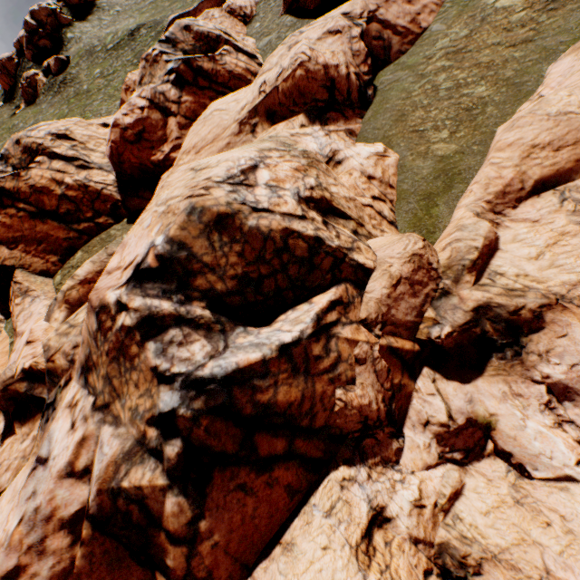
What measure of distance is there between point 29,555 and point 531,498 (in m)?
11.5

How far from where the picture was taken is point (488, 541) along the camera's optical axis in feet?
21.5

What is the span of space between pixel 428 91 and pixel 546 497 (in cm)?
1733

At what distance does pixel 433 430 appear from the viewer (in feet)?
25.3

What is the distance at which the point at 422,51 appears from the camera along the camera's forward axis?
56.4ft

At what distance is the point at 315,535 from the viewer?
257 inches

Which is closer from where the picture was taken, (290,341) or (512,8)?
(290,341)

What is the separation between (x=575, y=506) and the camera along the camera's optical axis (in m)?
5.96

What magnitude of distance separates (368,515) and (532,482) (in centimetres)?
384

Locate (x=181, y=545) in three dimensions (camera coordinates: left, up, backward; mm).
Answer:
(2443, -5756, -6543)

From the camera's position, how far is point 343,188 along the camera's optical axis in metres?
11.2

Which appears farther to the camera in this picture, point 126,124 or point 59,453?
point 126,124

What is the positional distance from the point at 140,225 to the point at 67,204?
61.3ft

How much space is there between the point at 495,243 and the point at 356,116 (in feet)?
36.4

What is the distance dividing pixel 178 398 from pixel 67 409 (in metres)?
4.20

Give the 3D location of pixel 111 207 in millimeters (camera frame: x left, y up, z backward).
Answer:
(13999, 6518, -22797)

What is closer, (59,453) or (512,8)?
(59,453)

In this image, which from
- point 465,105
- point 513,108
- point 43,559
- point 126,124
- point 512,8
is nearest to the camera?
point 43,559

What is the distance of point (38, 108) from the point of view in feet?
165

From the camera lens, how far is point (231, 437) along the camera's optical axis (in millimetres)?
6680

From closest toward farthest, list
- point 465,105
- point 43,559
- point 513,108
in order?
point 43,559, point 513,108, point 465,105

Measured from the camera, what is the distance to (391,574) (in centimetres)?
616

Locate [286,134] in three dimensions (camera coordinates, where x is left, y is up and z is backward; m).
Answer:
(0.16, 7.86, -14.67)
